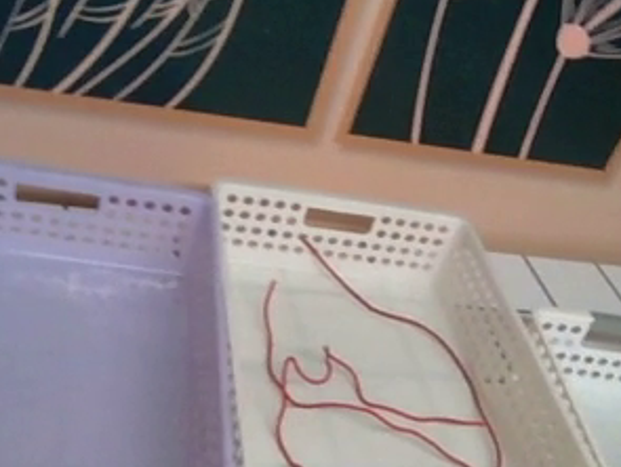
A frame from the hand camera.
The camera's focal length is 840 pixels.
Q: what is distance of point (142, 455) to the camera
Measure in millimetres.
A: around 572 mm
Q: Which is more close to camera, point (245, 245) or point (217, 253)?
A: point (217, 253)
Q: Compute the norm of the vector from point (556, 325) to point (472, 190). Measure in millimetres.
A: around 213 mm
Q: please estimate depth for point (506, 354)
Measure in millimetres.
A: around 696 mm
